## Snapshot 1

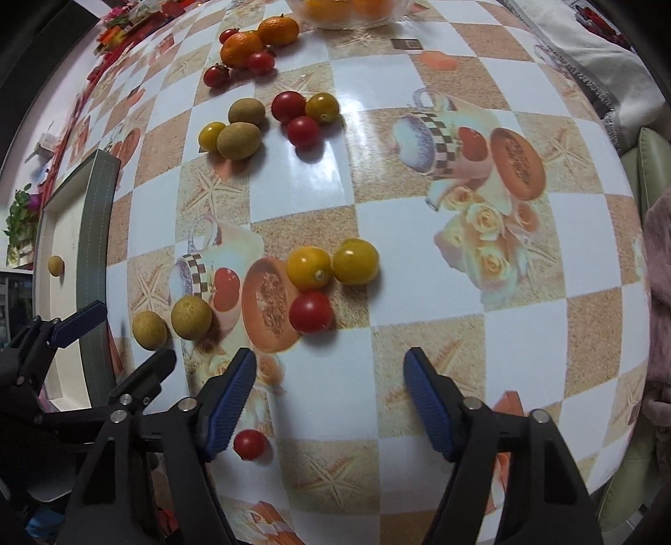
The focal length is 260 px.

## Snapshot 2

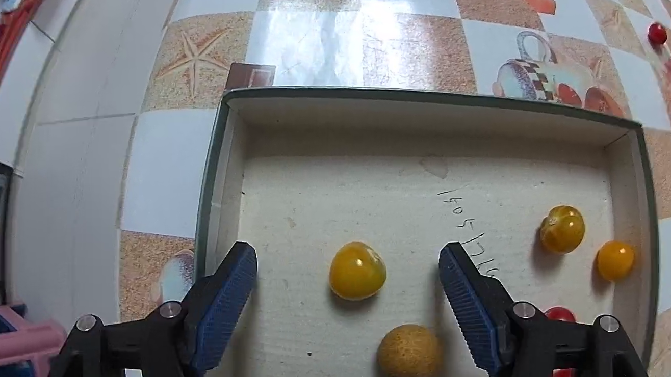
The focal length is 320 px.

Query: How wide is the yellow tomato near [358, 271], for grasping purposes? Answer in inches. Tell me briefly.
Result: Looks like 0.9 inches.
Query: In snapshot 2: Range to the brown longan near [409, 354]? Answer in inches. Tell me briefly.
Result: 3.7 inches.
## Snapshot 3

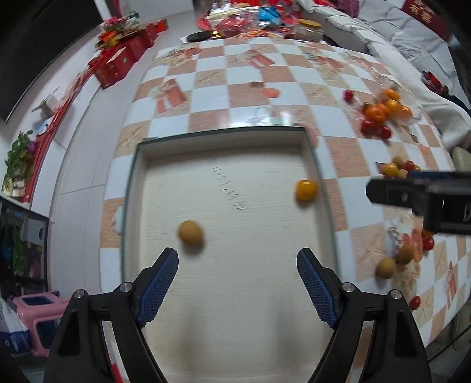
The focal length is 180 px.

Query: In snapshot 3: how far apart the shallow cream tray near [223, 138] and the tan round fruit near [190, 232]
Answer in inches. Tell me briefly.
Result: roughly 4.4 inches
